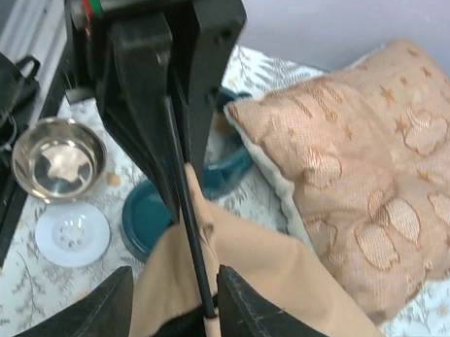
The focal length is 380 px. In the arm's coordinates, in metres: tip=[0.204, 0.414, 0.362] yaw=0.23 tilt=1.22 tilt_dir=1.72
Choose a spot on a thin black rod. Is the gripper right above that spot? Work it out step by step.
Thin black rod: at (180, 175)
Where the gripper would land: (152, 300)
Offset right in the image ≈ 0.008 m
Offset up in the image ≈ 0.059 m
Image right, in the arm's axes = (cos(yaw), sin(yaw)) = (cos(0.23), sin(0.23)) = (0.974, 0.228)
Image up, in the arm's axes = (-sin(yaw), cos(yaw)) = (-0.228, 0.974)
Move = offset right × image right + offset up × image up = 0.008 × (0.974, 0.228) + 0.059 × (-0.228, 0.974) = (-0.006, 0.059) m
Goal = tip + move = (0.204, 0.414) + (-0.006, 0.059) = (0.198, 0.473) m
Length of the move = √((-0.006)² + 0.059²) = 0.059 m
Lined up (within 0.02 m)? 0.059 ≥ 0.02, so no
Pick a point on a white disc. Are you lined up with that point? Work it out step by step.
White disc: at (72, 233)
Where the gripper would land: (152, 300)
Offset right in the image ≈ -0.069 m
Offset up in the image ≈ 0.120 m
Image right, in the arm's axes = (cos(yaw), sin(yaw)) = (cos(0.23), sin(0.23)) = (0.974, 0.228)
Image up, in the arm's axes = (-sin(yaw), cos(yaw)) = (-0.228, 0.974)
Move = offset right × image right + offset up × image up = -0.069 × (0.974, 0.228) + 0.120 × (-0.228, 0.974) = (-0.095, 0.101) m
Goal = tip + move = (0.204, 0.414) + (-0.095, 0.101) = (0.109, 0.515) m
Length of the move = √((-0.095)² + 0.101²) = 0.139 m
Lined up (within 0.02 m)? 0.139 ≥ 0.02, so no
